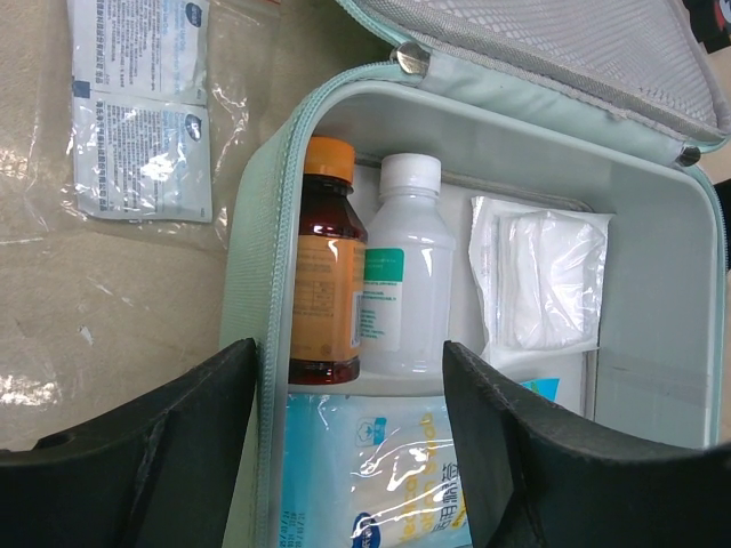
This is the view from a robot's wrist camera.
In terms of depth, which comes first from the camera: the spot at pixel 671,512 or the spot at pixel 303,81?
spot at pixel 671,512
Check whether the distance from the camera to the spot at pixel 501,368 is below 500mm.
yes
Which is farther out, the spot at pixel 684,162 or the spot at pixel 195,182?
spot at pixel 684,162
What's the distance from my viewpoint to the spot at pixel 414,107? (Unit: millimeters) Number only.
162
